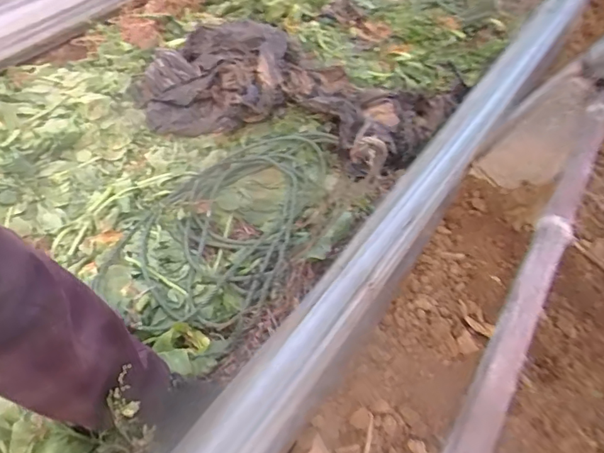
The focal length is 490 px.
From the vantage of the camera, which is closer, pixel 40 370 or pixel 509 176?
pixel 40 370

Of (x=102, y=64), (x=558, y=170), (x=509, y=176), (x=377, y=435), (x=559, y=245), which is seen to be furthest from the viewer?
(x=102, y=64)

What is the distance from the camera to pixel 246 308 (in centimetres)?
81.6

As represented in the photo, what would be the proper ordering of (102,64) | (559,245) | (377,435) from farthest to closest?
(102,64) > (377,435) > (559,245)

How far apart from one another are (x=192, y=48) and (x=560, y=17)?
927mm

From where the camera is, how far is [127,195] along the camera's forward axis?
97.1cm

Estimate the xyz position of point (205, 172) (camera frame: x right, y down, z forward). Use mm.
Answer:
(-204, -113, 1043)

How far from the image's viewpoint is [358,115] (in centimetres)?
101.1

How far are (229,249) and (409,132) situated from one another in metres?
0.442

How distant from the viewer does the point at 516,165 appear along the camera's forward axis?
814mm

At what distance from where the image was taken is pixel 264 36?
1294 millimetres

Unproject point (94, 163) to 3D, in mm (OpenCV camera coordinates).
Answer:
(-453, -136, 1076)

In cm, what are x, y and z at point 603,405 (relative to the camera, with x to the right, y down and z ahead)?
(38.9, 23.1, 63.9)

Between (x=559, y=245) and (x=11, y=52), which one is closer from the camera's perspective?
(x=559, y=245)

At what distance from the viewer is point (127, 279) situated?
2.767 ft

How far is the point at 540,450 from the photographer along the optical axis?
0.607 metres

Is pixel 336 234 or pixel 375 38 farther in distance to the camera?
pixel 375 38

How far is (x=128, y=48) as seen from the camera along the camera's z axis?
129.8 centimetres

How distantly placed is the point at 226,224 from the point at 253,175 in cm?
14.7

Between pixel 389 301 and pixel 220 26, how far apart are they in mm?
953

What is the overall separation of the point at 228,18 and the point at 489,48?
69.7 cm

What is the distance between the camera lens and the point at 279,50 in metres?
1.282

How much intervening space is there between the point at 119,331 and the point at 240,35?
96.0 cm
